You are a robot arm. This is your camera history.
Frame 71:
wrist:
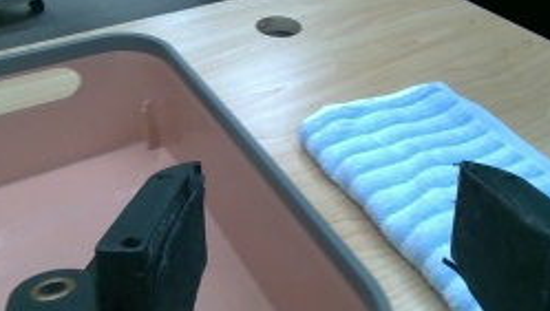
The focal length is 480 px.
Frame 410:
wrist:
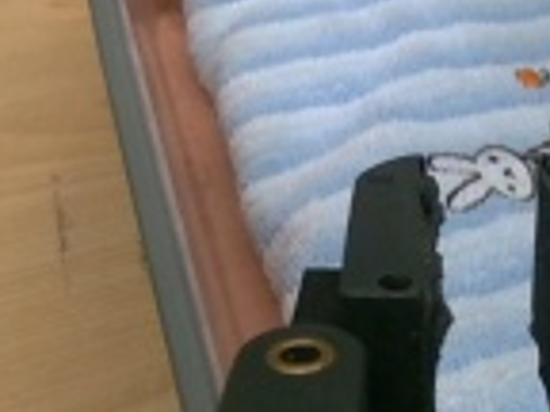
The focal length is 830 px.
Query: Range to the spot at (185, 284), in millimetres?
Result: 125
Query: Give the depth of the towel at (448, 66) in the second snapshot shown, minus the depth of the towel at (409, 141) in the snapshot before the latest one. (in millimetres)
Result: -113
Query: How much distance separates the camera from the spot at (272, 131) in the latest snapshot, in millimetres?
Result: 228
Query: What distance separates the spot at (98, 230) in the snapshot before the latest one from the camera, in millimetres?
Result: 298
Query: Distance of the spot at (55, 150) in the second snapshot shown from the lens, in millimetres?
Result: 265
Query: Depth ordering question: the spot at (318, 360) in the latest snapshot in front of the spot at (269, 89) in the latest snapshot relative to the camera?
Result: yes
